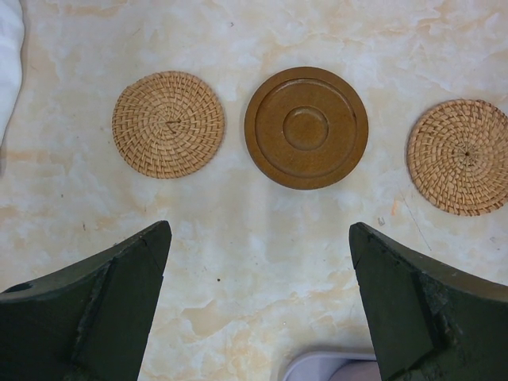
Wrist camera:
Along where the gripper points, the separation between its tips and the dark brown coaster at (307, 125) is 14.2 centimeters.
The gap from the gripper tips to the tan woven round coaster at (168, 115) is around 17.2 centimeters.
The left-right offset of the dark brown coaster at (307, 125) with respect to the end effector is 4.2 centimeters right.
